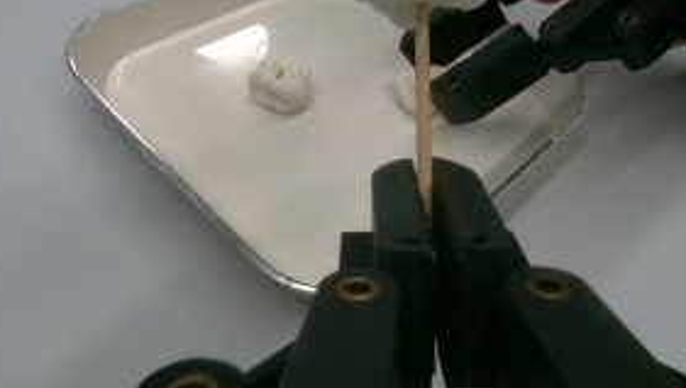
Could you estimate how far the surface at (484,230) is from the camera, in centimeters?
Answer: 7.8 centimeters
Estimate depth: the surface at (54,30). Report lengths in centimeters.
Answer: 21.5 centimeters
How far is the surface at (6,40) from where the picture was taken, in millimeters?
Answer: 209 millimeters
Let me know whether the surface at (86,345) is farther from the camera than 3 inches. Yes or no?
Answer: yes
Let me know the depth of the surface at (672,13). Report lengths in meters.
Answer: 0.151 meters
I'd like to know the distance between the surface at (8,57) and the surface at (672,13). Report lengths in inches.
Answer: 9.1 inches
